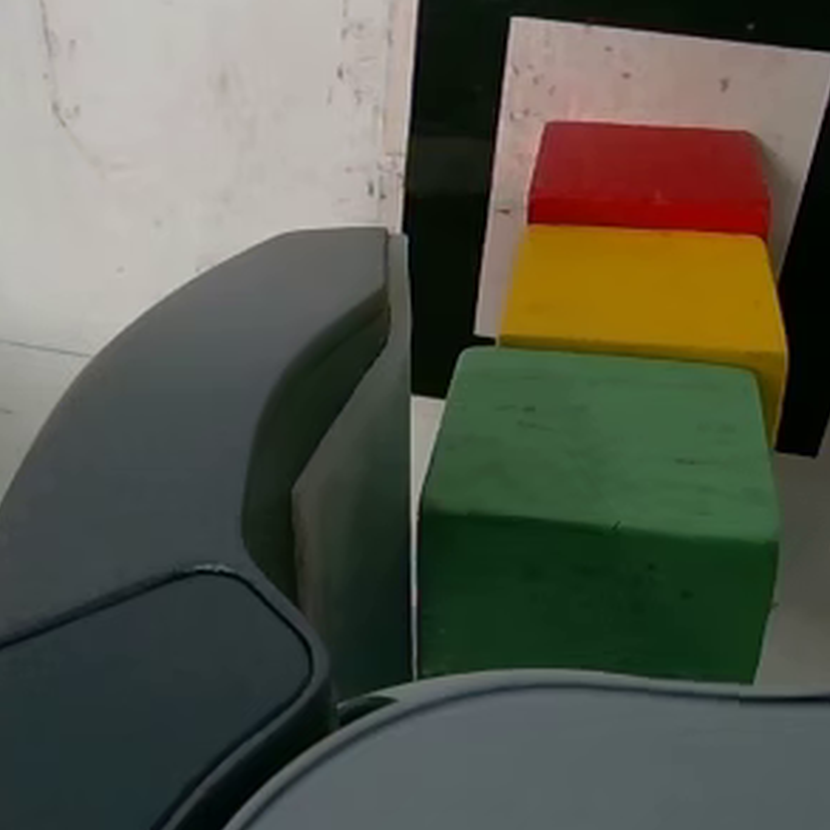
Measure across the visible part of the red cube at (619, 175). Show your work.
Real size ≈ 3.8 cm
Edge pixels: (536, 169), (762, 186)
Size in the image = sqrt((762 - 536)^2 + (186 - 169)^2) = 227 px
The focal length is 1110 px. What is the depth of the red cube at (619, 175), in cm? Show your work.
Distance from the camera = focal length * real size / size in the image = 1110 * 3.8 / 227 = 18.6 cm
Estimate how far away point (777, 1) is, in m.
0.198
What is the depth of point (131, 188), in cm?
24.5
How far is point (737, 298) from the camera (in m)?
0.158
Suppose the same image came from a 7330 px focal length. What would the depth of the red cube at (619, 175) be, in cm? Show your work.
Distance from the camera = focal length * real size / size in the image = 7330 * 3.8 / 227 = 122.7 cm
